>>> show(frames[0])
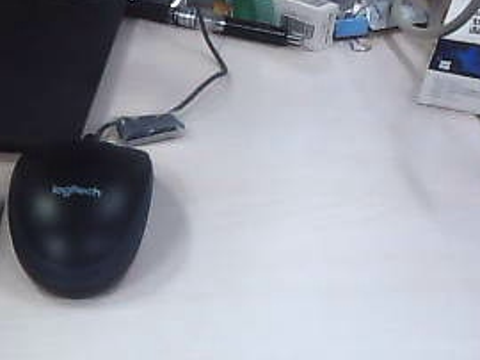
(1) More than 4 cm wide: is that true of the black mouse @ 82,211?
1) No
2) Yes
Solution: 2
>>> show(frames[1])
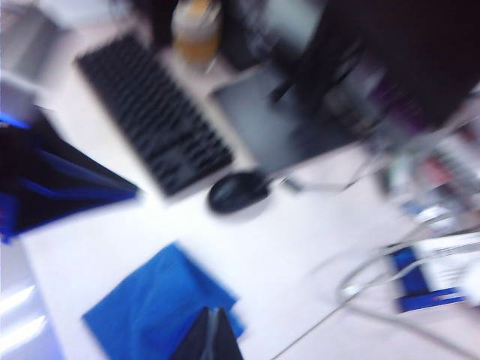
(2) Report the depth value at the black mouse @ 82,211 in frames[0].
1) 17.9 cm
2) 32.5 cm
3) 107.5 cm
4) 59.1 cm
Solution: 2
